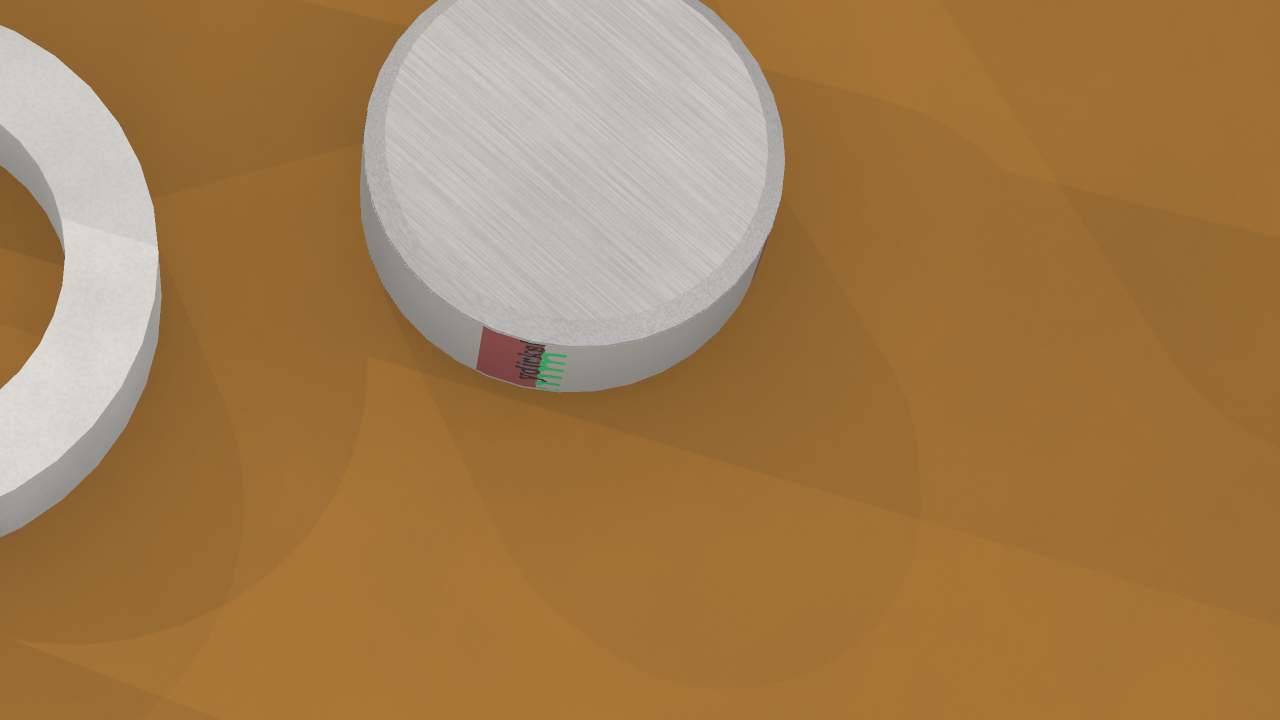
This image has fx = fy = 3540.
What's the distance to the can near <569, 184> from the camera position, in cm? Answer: 70 centimeters
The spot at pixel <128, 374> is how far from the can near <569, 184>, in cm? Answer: 9 centimeters
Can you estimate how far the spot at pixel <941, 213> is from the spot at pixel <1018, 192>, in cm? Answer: 2 centimeters
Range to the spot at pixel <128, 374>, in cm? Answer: 69 centimeters
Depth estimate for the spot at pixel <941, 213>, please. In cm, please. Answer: 75 centimeters
